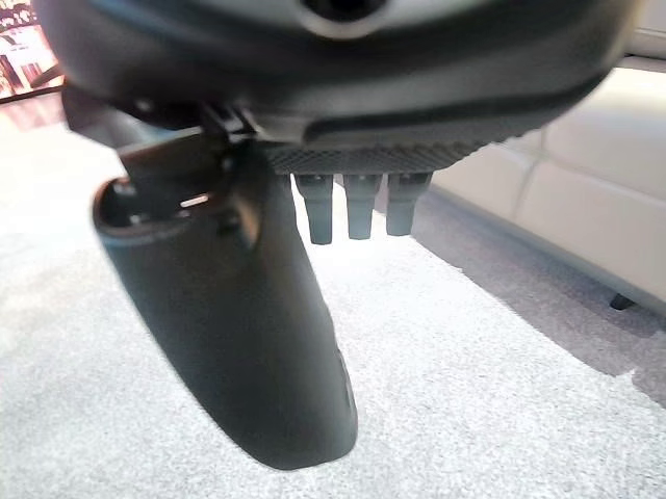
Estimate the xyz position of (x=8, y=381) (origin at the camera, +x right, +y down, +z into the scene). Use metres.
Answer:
(-0.615, 0.230, 0.583)

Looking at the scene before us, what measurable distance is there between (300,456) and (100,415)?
0.590 m

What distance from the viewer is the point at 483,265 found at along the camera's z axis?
679mm

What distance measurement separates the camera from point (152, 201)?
0.060m

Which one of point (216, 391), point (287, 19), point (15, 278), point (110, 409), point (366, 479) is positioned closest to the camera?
point (287, 19)

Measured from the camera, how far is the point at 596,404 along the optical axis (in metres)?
0.428

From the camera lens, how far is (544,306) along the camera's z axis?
57.2cm

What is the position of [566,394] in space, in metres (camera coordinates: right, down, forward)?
(0.328, 0.190, 0.444)

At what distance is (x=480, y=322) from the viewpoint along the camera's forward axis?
1.832 ft

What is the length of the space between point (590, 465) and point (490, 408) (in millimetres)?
117

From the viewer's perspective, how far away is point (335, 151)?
0.064 meters

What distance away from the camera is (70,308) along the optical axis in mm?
733

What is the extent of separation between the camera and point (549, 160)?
0.485 m

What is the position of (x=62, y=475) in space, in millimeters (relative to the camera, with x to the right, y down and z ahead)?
(-385, 307, 439)

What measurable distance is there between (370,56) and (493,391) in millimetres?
523

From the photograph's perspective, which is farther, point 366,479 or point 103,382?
point 103,382

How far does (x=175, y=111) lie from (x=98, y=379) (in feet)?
2.262

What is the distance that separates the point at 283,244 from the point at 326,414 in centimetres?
5.4

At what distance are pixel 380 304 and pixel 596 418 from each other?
1.153 ft

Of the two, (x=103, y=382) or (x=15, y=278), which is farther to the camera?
(x=15, y=278)

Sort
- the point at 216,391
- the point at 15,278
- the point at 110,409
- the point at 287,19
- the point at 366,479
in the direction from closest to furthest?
the point at 287,19
the point at 216,391
the point at 366,479
the point at 110,409
the point at 15,278

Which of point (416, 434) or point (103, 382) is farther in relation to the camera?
point (103, 382)

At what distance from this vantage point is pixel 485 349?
515 mm
